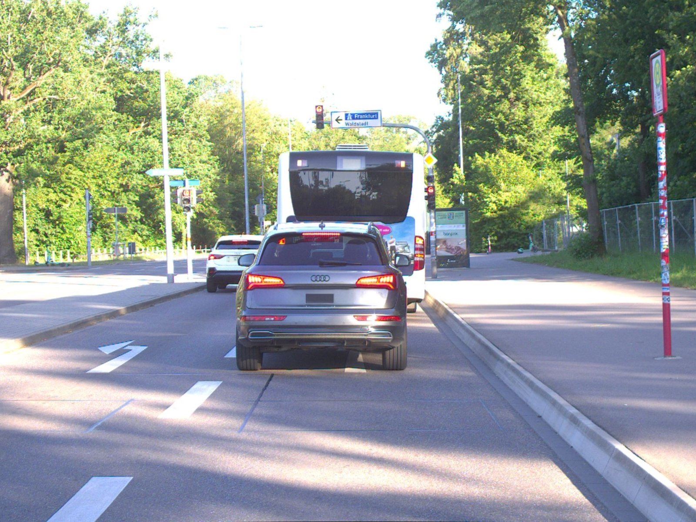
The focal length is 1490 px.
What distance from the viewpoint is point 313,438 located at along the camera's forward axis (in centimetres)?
1126

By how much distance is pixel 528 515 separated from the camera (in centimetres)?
823

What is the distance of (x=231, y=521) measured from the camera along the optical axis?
798 centimetres

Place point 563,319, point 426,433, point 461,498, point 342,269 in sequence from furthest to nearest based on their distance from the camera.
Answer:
1. point 563,319
2. point 342,269
3. point 426,433
4. point 461,498

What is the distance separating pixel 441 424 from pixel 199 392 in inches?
129

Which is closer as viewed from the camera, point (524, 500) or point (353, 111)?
point (524, 500)

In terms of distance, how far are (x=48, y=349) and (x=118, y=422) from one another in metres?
7.89

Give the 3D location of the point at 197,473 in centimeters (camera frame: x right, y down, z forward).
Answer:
(-97, 137, 967)

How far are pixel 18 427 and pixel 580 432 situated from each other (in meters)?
4.36

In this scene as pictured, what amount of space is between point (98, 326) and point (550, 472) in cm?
1581

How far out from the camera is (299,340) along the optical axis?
15610 mm

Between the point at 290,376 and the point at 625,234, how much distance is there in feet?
164

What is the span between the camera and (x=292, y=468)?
9894 millimetres

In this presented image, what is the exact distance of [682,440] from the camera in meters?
9.67

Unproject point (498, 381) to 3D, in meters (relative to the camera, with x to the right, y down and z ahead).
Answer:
(1.57, 1.25, 15.55)

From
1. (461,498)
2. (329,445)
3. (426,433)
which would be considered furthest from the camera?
(426,433)

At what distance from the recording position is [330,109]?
50.6 metres

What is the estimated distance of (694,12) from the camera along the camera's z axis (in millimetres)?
52510

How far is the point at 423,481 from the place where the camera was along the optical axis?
363 inches

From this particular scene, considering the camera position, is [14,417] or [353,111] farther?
[353,111]

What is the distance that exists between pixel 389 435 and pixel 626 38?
43908 millimetres

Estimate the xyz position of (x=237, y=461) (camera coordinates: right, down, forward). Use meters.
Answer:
(-0.75, 1.36, 10.13)
